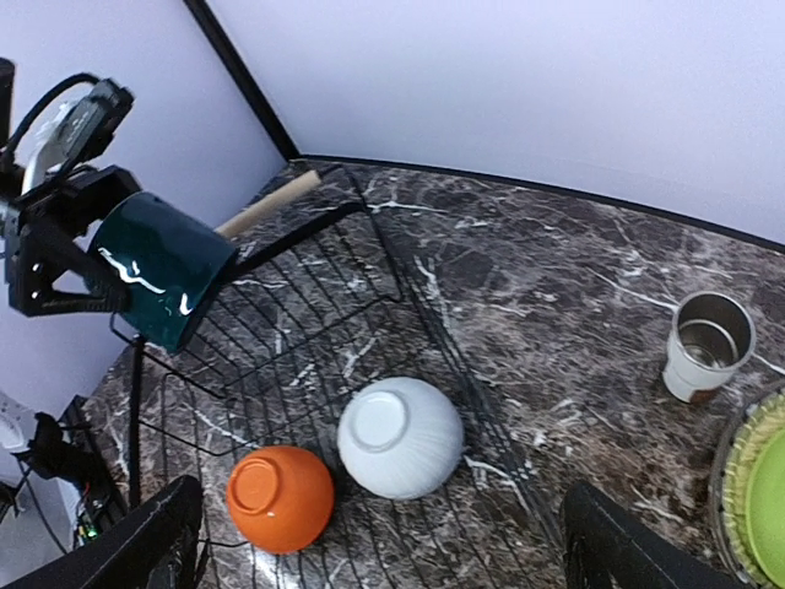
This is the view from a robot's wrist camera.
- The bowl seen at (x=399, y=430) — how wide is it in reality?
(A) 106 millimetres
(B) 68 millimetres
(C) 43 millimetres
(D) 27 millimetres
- A
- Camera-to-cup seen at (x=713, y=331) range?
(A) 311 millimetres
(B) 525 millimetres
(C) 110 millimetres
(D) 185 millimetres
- A
